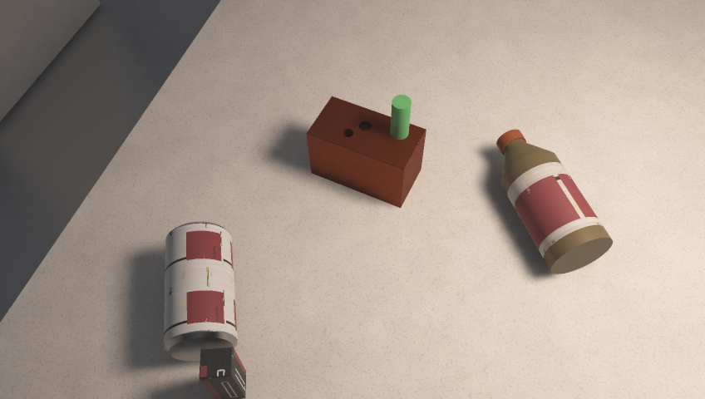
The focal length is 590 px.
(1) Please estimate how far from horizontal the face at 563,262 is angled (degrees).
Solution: 90 deg
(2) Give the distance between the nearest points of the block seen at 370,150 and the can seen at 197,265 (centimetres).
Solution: 13 cm
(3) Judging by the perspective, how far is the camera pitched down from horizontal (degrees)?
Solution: 56 deg
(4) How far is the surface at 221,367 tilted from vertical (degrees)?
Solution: 90 deg
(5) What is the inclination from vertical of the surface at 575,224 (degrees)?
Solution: 81 deg
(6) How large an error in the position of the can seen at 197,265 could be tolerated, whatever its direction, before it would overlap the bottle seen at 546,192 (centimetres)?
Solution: 30 cm
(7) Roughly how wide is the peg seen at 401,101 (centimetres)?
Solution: 2 cm
